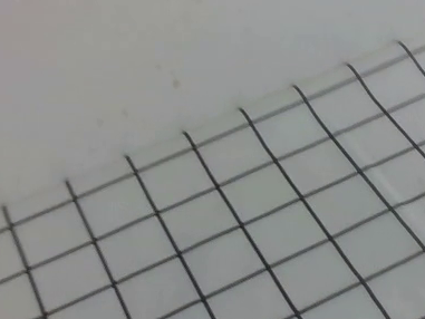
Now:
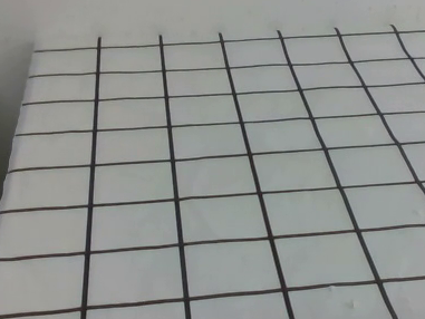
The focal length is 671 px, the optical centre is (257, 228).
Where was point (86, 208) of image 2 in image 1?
out of view
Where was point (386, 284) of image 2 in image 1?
out of view
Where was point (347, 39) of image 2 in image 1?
[207, 151]
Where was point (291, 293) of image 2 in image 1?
out of view
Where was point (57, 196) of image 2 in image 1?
out of view
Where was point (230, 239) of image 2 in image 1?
out of view
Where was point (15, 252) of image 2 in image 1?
out of view
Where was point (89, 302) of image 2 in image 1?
out of view
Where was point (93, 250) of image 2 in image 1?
out of view
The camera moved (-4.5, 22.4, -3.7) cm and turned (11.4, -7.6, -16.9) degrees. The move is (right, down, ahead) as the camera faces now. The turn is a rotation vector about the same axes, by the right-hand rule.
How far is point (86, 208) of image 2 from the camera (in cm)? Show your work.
Match in image 1: out of view, so can't triangulate
Depth ≈ 42.5 cm
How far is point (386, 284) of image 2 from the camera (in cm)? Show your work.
Match in image 1: out of view, so can't triangulate
Depth ≈ 37.9 cm
